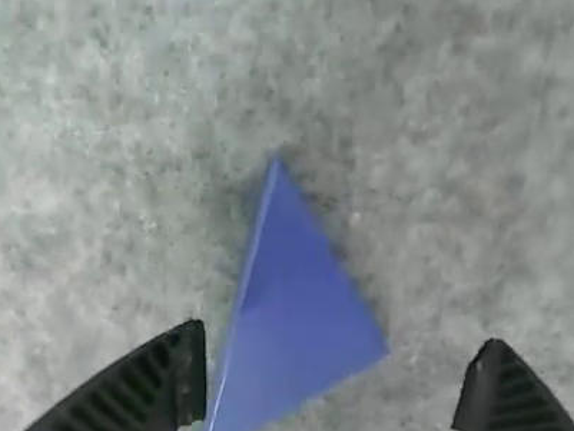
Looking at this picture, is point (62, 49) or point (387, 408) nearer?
point (62, 49)

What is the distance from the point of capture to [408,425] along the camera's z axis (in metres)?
0.149

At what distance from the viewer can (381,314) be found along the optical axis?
0.143 m

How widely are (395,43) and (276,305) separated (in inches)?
2.29

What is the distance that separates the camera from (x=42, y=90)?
0.127 m

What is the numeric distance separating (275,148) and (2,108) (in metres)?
0.055

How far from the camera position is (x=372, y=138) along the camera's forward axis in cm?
13.5

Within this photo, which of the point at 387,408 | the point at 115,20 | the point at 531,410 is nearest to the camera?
the point at 531,410

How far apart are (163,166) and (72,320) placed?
4.0 centimetres

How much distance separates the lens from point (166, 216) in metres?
0.135

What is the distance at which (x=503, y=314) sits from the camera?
14.5cm

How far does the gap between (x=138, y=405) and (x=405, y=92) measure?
8.0cm

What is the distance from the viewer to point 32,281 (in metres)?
0.135

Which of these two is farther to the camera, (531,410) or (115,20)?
(115,20)

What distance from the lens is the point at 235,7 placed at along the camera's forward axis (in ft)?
0.417

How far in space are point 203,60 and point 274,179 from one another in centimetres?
2.7

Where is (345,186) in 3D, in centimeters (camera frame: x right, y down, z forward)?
(1.2, -0.6, 13.6)

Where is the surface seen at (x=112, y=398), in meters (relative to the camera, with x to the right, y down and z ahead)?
(-0.027, 0.029, 0.099)

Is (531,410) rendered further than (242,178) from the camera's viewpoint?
No

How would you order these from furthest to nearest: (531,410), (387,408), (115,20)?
1. (387,408)
2. (115,20)
3. (531,410)

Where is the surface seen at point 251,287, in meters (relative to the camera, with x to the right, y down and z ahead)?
(-0.007, 0.015, 0.133)

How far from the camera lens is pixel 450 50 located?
0.132 meters

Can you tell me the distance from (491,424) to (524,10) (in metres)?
0.081
